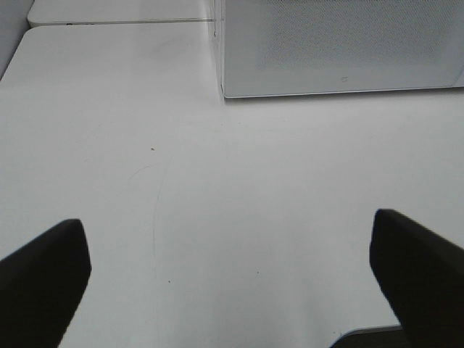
The microwave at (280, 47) is located 39 cm from the end effector's fingertips.
